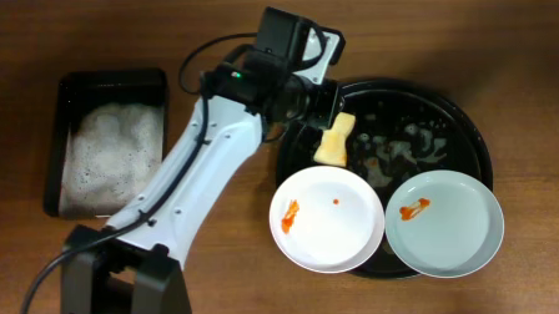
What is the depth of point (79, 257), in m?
0.444
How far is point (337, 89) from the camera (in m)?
0.735
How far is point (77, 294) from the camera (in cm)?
45.9
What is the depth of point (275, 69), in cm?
62.8
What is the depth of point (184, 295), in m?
0.479
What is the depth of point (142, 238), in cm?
45.8
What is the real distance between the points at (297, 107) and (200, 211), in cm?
23.2
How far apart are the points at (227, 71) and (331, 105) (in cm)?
18.3
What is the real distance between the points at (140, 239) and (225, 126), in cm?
13.7
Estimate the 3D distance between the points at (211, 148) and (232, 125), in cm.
3.4
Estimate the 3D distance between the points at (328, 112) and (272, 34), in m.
0.149
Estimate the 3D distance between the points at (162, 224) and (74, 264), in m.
0.073
